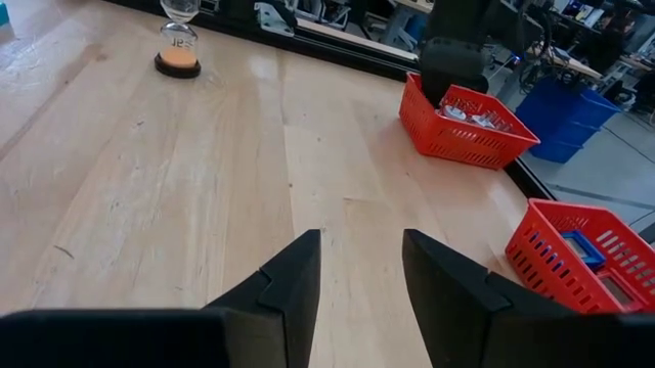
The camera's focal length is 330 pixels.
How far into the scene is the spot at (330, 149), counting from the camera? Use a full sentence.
The spot at (330, 149) has a depth from the camera of 342 mm.
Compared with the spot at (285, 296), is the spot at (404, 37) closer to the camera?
no
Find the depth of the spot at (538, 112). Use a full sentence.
Measured from the camera, the spot at (538, 112) is 2733 mm away.
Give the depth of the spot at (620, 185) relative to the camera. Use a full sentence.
Along the camera's viewing axis, the spot at (620, 185) is 2877 mm out.
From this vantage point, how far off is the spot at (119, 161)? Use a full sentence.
The picture puts the spot at (119, 161) at a depth of 240 mm.
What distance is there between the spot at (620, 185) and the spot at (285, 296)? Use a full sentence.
A string stretched from the spot at (620, 185) to the spot at (285, 296) would measure 3799 mm.
